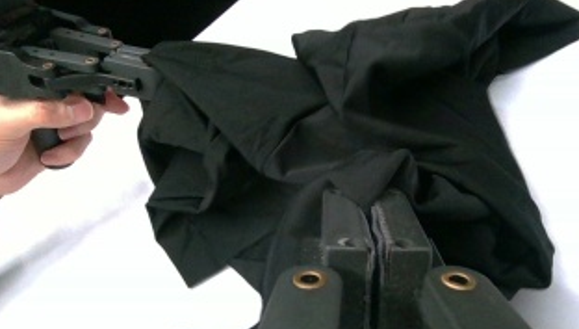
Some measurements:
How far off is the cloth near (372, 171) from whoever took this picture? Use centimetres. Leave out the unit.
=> 12.4
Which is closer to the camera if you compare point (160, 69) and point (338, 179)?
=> point (338, 179)
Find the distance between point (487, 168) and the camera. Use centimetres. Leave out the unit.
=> 17.3
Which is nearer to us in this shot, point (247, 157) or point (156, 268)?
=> point (247, 157)
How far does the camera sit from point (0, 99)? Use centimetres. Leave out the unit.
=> 27.8
